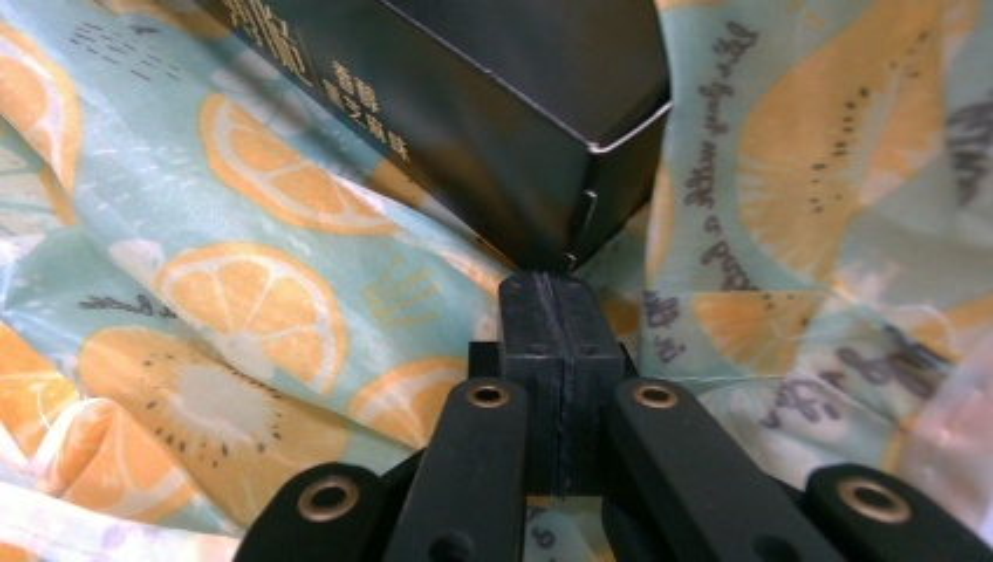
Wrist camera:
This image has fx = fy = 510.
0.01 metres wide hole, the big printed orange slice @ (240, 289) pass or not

No

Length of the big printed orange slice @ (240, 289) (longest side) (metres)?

0.047 metres

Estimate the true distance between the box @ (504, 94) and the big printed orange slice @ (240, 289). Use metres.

0.074 metres

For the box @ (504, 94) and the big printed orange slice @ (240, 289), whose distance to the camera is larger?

The big printed orange slice

